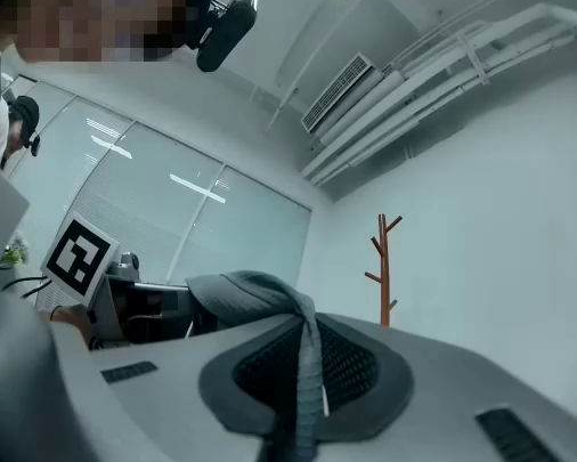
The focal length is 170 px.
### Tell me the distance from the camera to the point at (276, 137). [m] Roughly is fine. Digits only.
1.6

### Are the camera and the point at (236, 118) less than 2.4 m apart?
yes

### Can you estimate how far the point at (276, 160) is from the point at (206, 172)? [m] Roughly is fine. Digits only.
0.7

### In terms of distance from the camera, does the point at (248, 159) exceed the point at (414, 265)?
yes

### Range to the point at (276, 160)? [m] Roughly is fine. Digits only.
1.6

